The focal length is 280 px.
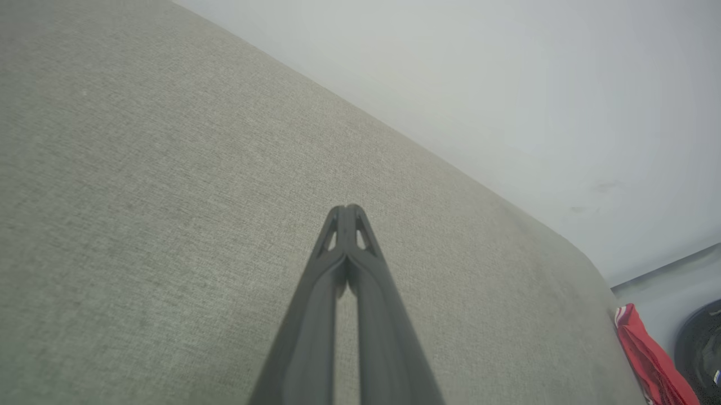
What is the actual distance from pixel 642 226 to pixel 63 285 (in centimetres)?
121.8

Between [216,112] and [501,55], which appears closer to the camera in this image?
[216,112]

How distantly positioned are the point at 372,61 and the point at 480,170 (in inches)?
15.52

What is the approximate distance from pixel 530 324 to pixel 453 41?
0.504 m

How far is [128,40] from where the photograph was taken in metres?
0.265

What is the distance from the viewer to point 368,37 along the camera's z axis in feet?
1.788

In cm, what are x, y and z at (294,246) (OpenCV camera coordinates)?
(-5.0, 4.1, 21.1)

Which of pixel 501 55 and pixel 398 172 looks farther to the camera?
pixel 501 55

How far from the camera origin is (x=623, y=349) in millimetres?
404

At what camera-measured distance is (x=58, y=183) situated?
156 mm

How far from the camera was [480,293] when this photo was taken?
0.290 metres

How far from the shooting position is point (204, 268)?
170 millimetres

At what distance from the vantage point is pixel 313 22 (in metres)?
0.537

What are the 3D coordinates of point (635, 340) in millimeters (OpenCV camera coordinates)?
(427, 228, 400)

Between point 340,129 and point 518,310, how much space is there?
0.303 meters

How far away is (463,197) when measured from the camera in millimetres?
419

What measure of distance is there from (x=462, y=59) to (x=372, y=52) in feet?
0.602

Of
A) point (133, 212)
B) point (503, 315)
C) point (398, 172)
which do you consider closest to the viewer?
point (133, 212)

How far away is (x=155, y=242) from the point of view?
16.4 centimetres

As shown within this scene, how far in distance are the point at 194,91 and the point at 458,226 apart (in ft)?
1.084

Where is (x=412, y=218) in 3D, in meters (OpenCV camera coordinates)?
(0.060, 0.029, 0.310)

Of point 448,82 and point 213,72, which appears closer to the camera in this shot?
point 213,72

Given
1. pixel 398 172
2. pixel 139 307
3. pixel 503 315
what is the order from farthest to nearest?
pixel 398 172 → pixel 503 315 → pixel 139 307
